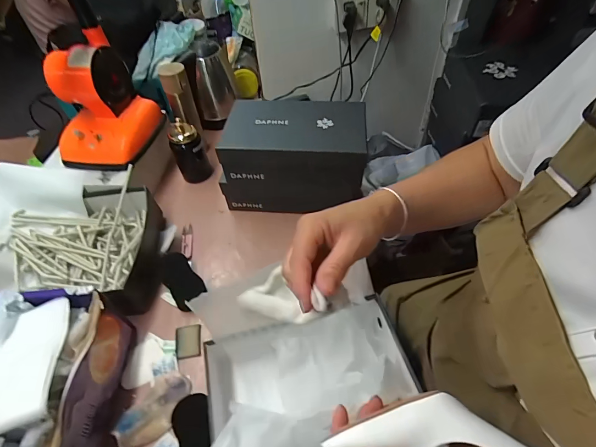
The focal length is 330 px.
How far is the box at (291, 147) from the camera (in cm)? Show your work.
Endpoints: (217, 142), (367, 147)
True size ~ 32.6 cm
Size in the image = sqrt((367 - 217)**2 + (147 - 142)**2) = 150 px
Depth = focal length * true size / size in the image = 330 * 32.6 / 150 = 71.7 cm
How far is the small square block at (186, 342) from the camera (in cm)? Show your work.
Endpoints: (188, 325), (188, 358)
True size ~ 6.1 cm
Size in the image = 358 - 325 = 33 px
Depth = focal length * true size / size in the image = 330 * 6.1 / 33 = 61.0 cm
